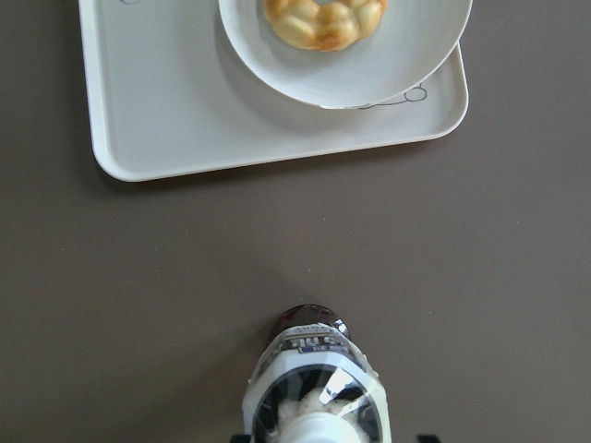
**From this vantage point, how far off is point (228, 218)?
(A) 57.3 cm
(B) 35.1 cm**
(B) 35.1 cm

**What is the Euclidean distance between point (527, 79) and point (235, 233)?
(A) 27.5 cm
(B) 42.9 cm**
(A) 27.5 cm

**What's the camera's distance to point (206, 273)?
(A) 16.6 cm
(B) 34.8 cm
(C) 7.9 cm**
(B) 34.8 cm

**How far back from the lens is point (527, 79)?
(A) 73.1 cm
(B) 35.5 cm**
(B) 35.5 cm

